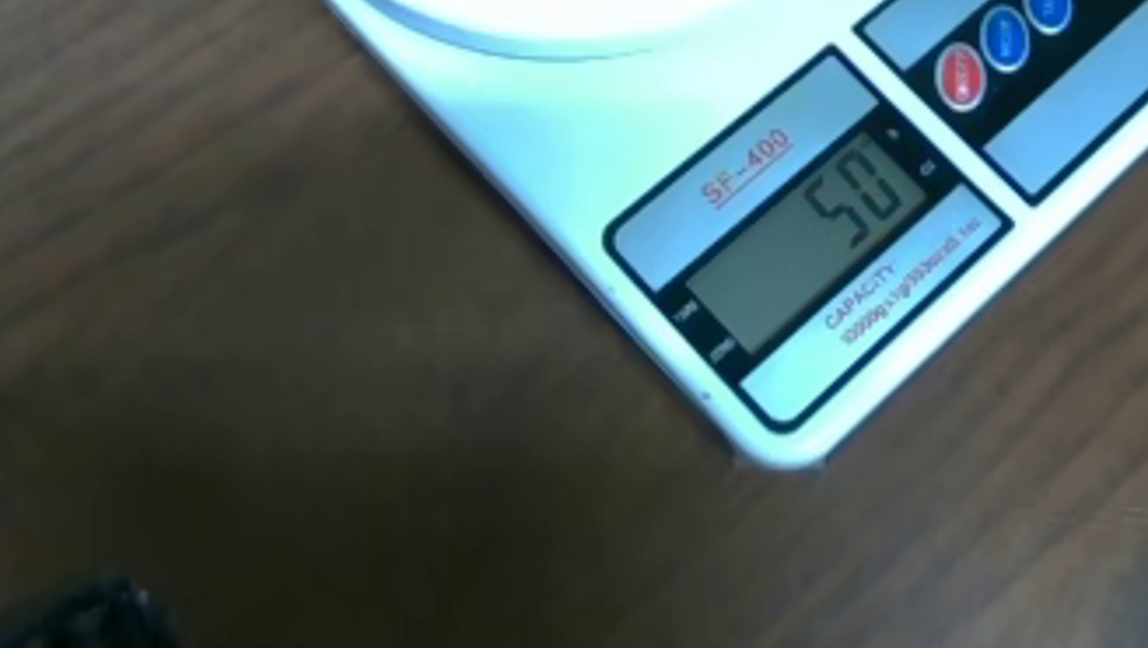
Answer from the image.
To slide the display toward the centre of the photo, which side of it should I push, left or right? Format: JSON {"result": "right"}
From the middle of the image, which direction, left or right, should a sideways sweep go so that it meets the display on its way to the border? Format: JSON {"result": "right"}
